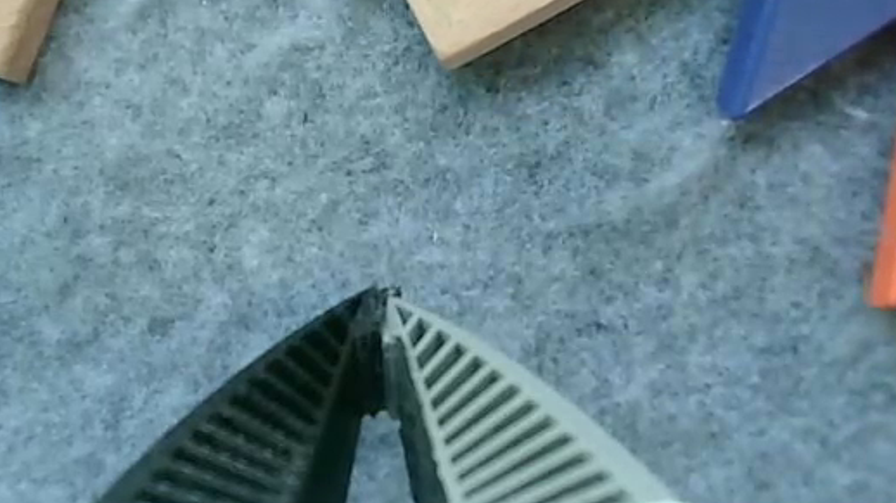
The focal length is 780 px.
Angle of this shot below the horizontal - 82°
